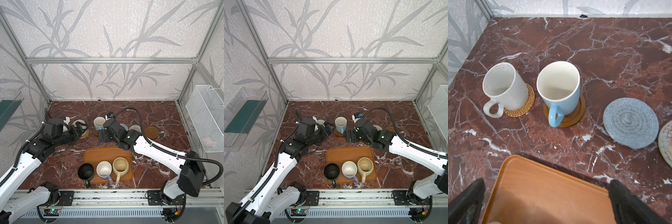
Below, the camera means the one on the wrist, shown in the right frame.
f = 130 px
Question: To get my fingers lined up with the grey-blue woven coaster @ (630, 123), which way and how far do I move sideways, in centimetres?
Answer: right 19.1 centimetres

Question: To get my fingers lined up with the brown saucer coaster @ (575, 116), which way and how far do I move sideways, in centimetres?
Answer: right 8.0 centimetres

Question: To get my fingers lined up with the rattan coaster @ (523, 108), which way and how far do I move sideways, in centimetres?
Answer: left 5.7 centimetres

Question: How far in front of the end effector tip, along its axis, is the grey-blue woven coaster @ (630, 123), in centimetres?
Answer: approx. 17.4 centimetres

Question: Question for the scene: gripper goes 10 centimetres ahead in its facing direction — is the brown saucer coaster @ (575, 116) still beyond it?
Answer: yes

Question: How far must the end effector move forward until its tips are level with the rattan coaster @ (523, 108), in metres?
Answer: approx. 0.272 metres

